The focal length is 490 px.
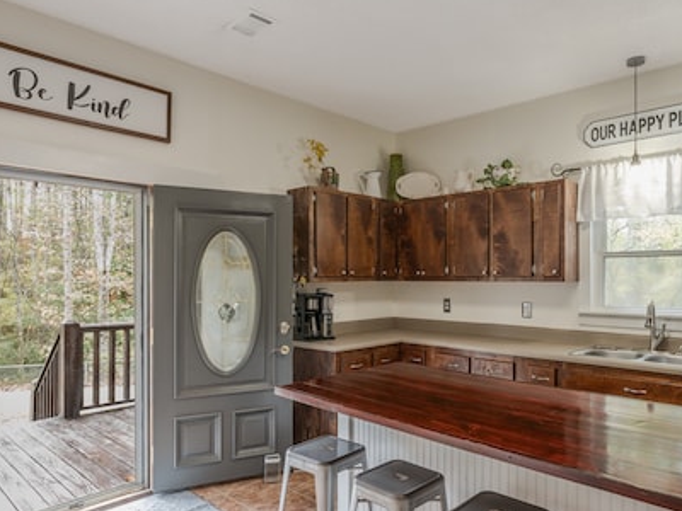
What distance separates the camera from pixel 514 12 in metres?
2.88

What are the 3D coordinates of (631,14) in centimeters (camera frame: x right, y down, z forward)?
(169, -139, 285)

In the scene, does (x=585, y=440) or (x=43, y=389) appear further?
(x=43, y=389)

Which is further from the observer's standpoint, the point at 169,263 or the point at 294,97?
the point at 294,97

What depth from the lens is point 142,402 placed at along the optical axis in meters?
3.47

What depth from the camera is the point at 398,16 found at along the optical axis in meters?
2.98

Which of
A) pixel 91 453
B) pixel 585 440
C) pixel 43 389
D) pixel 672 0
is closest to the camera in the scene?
pixel 585 440

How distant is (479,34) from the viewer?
316 cm

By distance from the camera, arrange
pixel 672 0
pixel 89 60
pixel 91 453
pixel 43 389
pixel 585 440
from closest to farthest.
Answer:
pixel 585 440
pixel 672 0
pixel 89 60
pixel 91 453
pixel 43 389

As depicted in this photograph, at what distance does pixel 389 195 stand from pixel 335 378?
116 inches

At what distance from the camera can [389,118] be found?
493 centimetres

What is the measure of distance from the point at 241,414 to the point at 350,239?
180cm

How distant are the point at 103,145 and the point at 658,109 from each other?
3886 mm

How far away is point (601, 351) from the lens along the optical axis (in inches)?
140

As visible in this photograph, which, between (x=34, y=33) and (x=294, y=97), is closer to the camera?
(x=34, y=33)

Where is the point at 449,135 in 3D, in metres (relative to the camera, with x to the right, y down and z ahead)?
(1.09, -1.19, 4.93)

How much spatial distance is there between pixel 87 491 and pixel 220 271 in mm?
1814

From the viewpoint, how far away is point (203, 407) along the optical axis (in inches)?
138

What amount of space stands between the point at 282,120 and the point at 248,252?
4.22 feet

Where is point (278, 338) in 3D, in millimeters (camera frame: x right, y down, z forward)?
(-467, 643, 3801)

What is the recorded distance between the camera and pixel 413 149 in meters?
5.27

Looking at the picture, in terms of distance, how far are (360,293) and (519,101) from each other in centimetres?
231

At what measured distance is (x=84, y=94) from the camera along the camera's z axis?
3235 millimetres
